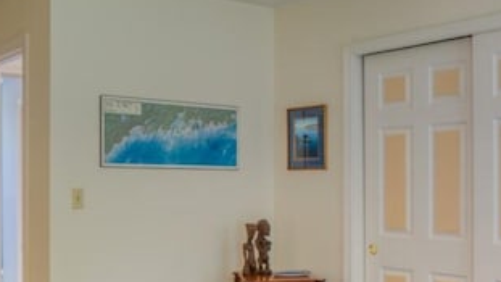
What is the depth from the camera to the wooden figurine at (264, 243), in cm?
385.0
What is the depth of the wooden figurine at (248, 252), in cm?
384.6
